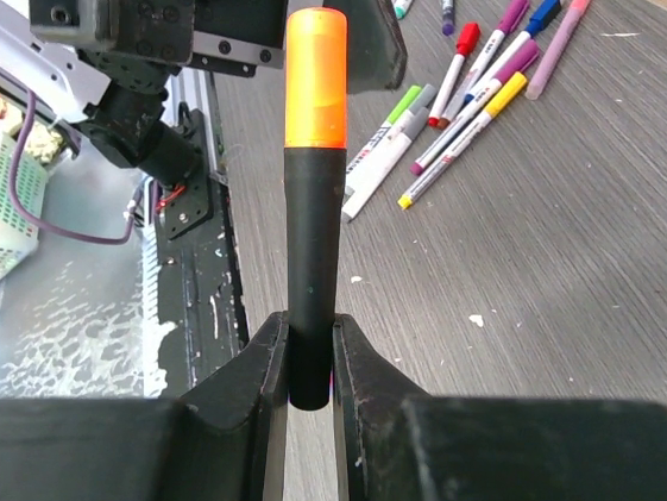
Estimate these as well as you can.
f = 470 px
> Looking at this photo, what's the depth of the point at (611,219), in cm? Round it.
30 cm
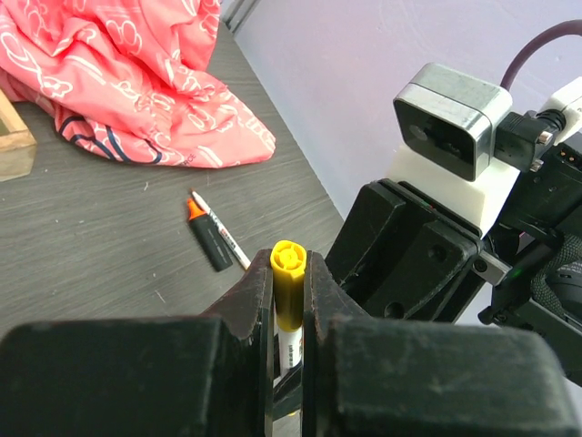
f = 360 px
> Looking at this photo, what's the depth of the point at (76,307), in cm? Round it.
33 cm
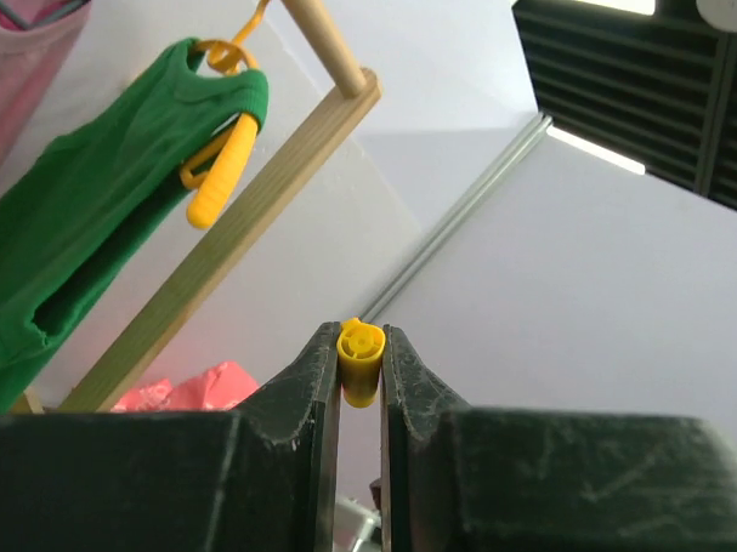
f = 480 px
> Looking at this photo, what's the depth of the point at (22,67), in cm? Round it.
35 cm
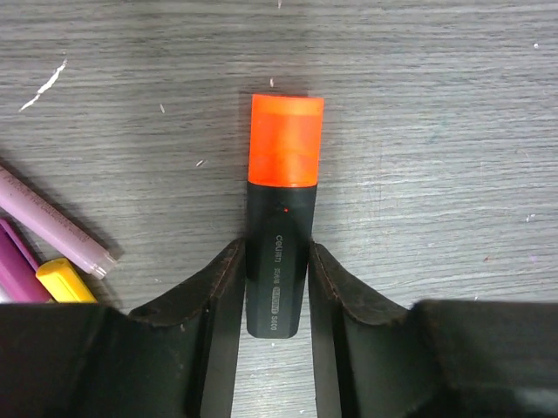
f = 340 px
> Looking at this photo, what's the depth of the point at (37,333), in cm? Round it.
3 cm
